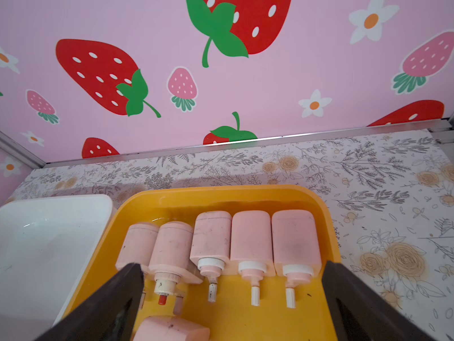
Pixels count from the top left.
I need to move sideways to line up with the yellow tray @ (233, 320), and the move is 0.2 cm right.
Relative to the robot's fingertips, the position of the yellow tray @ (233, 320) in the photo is lower.
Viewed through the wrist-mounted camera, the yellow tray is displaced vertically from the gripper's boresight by 20.5 cm down.
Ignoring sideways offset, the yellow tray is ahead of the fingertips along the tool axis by 8.5 cm.
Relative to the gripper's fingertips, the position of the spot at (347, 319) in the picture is lower.
